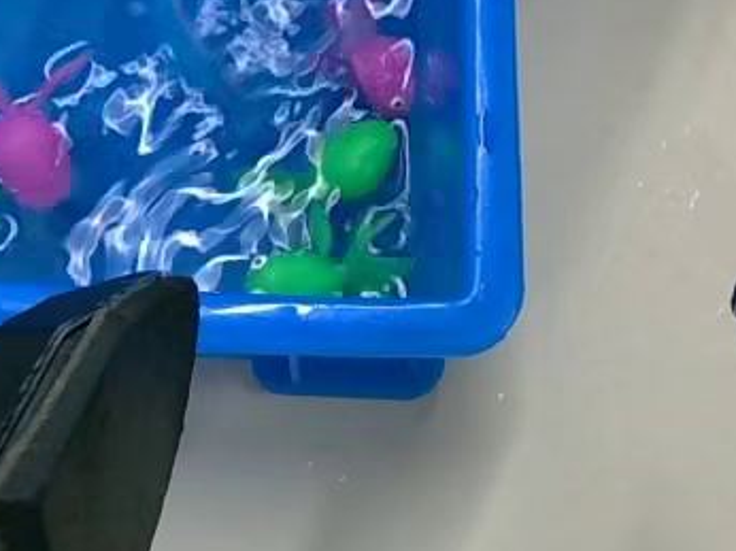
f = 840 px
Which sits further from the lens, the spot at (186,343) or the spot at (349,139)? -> spot at (349,139)
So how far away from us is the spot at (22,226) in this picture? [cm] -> 21
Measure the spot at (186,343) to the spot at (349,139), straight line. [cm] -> 12
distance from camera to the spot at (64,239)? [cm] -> 21
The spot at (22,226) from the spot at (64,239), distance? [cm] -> 1
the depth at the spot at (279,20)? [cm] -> 22
